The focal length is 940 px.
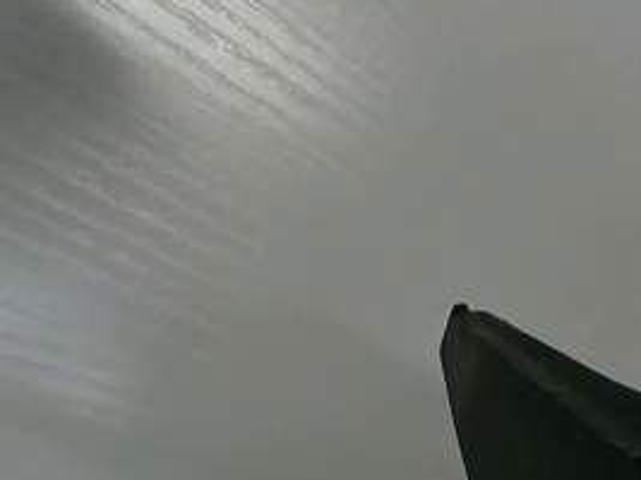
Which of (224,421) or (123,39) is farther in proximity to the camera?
(224,421)

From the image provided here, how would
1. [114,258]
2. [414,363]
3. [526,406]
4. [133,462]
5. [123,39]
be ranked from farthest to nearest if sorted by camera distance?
[414,363]
[133,462]
[114,258]
[123,39]
[526,406]

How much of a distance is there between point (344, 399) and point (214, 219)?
0.246 feet

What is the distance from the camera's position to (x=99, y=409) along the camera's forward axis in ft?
0.70

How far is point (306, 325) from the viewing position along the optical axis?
0.23m

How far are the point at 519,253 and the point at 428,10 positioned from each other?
0.270 feet

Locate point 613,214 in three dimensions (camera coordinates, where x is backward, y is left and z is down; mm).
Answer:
(-277, -82, -7)

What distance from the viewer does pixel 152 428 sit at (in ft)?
0.74

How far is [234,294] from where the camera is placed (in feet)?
0.71

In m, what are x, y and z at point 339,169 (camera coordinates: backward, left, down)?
(-0.217, -0.004, -0.016)

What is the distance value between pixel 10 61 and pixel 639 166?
18.1 centimetres

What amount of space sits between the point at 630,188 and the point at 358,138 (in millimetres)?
98

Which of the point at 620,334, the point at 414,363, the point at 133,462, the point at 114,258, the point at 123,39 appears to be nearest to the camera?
the point at 123,39

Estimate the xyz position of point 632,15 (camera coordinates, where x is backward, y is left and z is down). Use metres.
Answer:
(-0.243, -0.077, -0.056)

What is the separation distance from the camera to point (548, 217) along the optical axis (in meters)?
0.26

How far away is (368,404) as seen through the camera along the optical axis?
261 mm

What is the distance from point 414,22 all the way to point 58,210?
0.286ft

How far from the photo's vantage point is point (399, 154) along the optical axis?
0.22 metres

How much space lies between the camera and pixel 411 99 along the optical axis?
0.22m

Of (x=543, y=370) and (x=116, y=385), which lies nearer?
(x=543, y=370)

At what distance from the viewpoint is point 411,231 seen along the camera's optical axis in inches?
9.39

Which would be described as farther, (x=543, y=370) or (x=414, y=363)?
(x=414, y=363)

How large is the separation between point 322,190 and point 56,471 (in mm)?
90
